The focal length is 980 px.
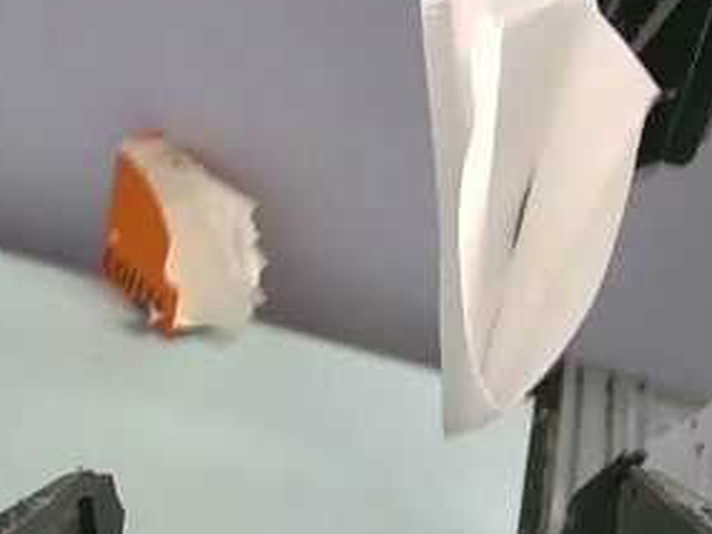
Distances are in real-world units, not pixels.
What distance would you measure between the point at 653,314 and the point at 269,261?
36.6cm

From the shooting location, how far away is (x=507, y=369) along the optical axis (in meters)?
0.146

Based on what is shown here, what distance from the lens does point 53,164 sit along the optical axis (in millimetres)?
957

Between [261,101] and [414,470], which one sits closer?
[414,470]

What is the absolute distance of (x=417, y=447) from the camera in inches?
32.38

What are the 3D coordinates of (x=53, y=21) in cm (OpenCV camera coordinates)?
(-26.3, -21.2, 88.3)

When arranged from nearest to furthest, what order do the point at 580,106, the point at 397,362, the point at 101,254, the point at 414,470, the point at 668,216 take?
the point at 580,106 < the point at 414,470 < the point at 668,216 < the point at 397,362 < the point at 101,254

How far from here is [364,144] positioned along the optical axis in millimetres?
874

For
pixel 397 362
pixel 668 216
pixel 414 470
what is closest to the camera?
pixel 414 470

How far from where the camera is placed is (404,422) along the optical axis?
0.845 m

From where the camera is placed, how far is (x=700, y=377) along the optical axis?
0.931m

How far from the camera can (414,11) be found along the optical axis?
808 mm

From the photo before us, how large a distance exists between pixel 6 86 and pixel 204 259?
25.0 cm

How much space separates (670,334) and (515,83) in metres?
0.794

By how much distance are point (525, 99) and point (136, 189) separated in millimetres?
749

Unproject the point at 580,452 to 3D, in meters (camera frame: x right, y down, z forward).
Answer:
(0.198, 0.163, 0.846)

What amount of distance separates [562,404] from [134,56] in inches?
19.46

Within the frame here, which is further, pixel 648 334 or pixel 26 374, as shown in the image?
pixel 648 334

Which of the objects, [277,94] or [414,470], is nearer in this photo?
[414,470]

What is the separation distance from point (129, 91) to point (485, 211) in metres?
0.788

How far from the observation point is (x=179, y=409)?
31.94 inches

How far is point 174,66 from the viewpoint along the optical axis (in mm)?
877

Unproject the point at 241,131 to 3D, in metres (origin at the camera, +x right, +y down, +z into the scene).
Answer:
(-0.101, -0.119, 0.895)
